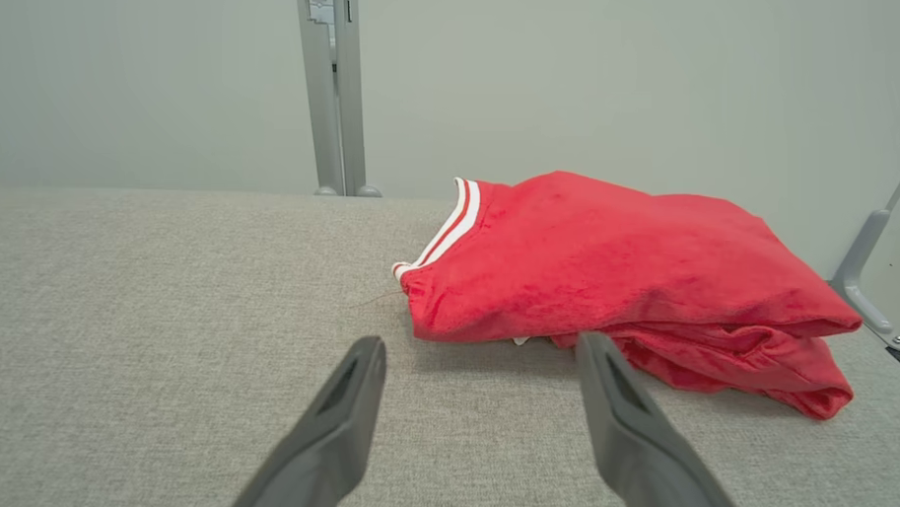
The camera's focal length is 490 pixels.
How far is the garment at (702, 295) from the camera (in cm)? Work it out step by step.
Physical span ≈ 21.5 cm
Edge pixels: (431, 240), (858, 327)
Span in pixels = sqrt((858 - 431)^2 + (327 - 240)^2) = 436 px
Depth = focal length * physical span / span in pixels = 490 * 21.5 / 436 = 24.2 cm
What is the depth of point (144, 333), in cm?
24.9
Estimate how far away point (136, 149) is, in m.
0.619
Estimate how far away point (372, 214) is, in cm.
38.8
